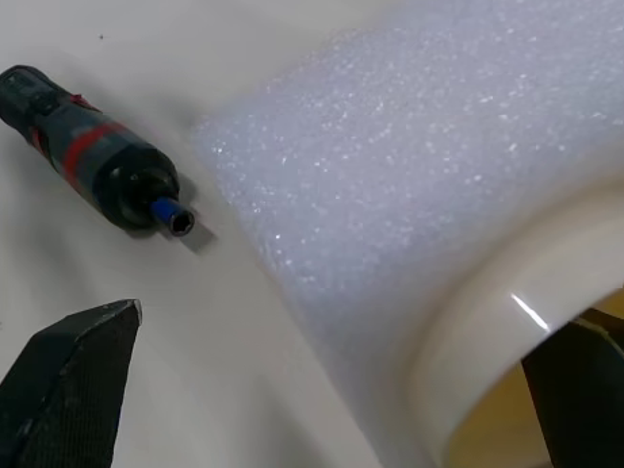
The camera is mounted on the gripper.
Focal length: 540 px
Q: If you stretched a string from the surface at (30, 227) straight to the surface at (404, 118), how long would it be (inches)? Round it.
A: approx. 8in
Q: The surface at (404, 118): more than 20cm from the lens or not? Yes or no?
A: no
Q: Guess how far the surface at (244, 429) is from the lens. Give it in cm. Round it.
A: approx. 14cm
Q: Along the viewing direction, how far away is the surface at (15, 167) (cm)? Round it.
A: approx. 26cm
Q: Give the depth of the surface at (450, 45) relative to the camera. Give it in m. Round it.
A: approx. 0.10m
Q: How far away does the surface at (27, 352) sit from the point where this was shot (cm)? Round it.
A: approx. 7cm
